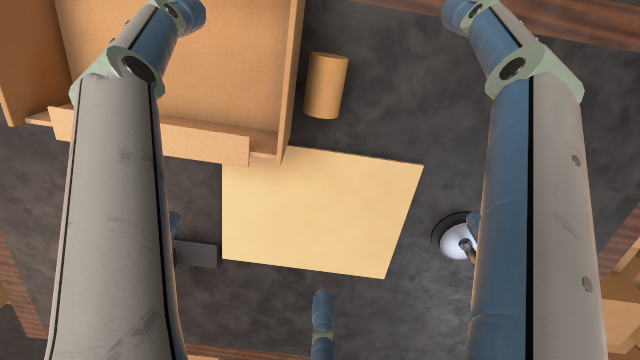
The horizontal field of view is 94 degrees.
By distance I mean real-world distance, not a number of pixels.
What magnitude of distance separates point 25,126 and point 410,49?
0.70 metres

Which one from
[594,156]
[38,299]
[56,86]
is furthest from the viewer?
[38,299]

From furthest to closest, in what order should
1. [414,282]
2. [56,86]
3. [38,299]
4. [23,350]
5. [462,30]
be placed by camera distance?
[23,350] > [38,299] > [414,282] > [56,86] > [462,30]

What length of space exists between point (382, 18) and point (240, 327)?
2.618 feet

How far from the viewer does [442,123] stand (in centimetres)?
53.6

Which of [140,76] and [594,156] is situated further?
[594,156]

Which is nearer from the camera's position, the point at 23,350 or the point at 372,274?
the point at 372,274

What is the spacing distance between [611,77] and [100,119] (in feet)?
2.29

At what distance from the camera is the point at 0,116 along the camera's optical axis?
545 millimetres

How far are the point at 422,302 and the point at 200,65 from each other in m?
0.72

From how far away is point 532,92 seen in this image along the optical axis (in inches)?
2.27

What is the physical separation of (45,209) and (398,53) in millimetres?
775

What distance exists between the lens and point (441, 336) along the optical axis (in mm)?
814

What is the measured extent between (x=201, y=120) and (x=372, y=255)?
0.45m

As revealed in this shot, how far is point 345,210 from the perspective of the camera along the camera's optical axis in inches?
24.30

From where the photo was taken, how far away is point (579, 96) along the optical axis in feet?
0.21

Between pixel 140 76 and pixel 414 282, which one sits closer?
pixel 140 76

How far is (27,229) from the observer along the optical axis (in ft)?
2.19

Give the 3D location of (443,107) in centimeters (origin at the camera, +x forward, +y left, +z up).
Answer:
(52.2, -21.5, 12.6)

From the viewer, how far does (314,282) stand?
0.73m

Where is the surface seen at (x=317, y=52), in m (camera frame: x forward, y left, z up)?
(0.471, 0.004, 0.200)

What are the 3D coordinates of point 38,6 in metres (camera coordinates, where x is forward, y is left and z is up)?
(0.427, 0.400, 0.247)

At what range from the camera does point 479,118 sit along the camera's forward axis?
1.739 ft
